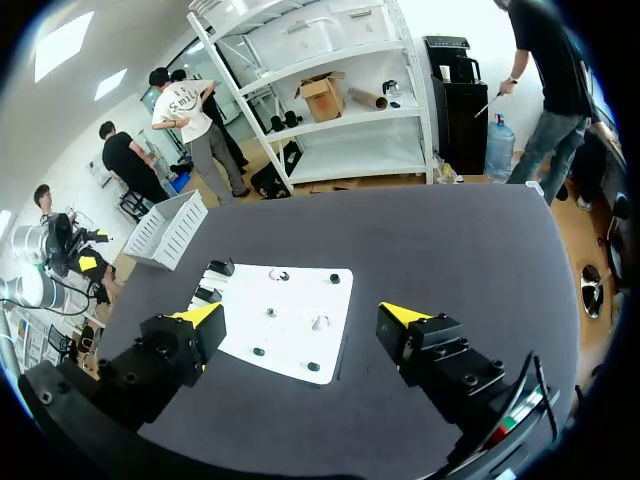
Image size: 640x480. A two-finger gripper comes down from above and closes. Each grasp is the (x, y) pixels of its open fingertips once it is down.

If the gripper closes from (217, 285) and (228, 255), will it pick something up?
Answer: Yes

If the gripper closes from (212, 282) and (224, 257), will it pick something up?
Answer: Yes

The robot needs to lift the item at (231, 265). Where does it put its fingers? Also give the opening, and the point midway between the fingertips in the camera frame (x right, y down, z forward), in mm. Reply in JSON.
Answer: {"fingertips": [[221, 283], [225, 258]], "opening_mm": 60, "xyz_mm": [-160, 71, 378]}

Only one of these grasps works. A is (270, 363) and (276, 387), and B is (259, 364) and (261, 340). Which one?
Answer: B

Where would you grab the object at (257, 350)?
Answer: [[259, 363], [261, 341]]

